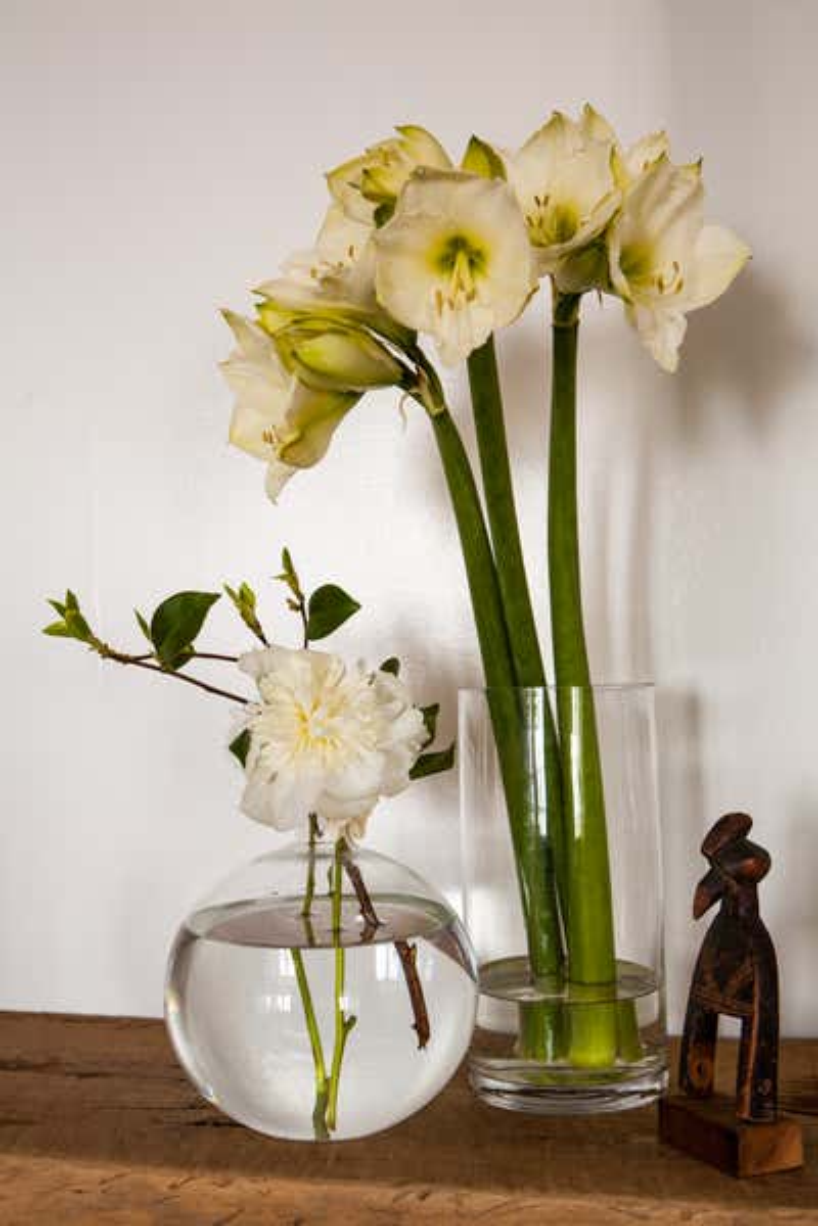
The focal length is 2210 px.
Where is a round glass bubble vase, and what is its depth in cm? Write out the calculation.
Pixel: (322, 994)
Edge pixels: (166, 1014), (473, 973)
Apparent size = √((473 − 166)² + (1014 − 973)²) = 310 px
Actual size ≈ 21.3 cm
Distance = focal length × actual size ÷ apparent size = 2210 × 21.3 ÷ 310 = 151.8 cm
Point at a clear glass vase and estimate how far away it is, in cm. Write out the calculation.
Pixel: (540, 889)
Edge pixels: (553, 689), (573, 1110)
Apparent size = √((573 − 553)² + (1110 − 689)²) = 421 px
Actual size ≈ 30.2 cm
Distance = focal length × actual size ÷ apparent size = 2210 × 30.2 ÷ 421 = 158.5 cm
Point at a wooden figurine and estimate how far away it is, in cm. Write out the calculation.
Pixel: (733, 998)
Edge pixels: (733, 814), (733, 1173)
Apparent size = 1173 − 814 = 359 px
Actual size ≈ 24.2 cm
Distance = focal length × actual size ÷ apparent size = 2210 × 24.2 ÷ 359 = 149.0 cm
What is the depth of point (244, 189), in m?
1.884
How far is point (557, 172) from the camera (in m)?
1.557
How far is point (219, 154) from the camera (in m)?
1.890
